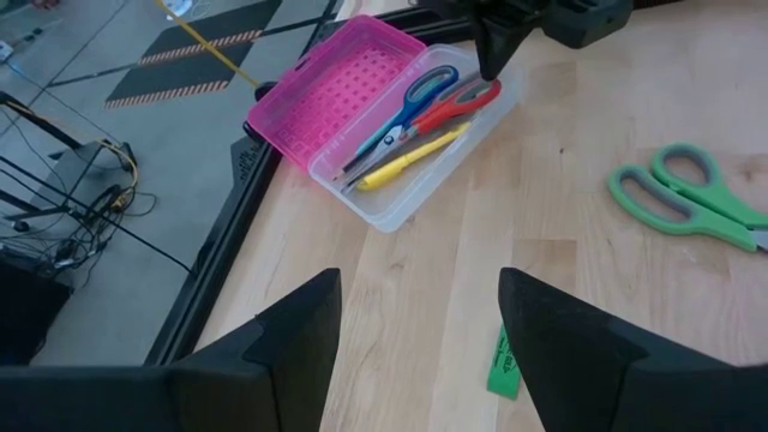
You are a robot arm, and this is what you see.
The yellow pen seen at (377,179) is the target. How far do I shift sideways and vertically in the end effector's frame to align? Left 0.021 metres, then down 0.044 metres.
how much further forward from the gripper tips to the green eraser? ~0.121 metres.
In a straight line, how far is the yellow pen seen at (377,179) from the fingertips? ~0.303 metres.
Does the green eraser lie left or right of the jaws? Right.
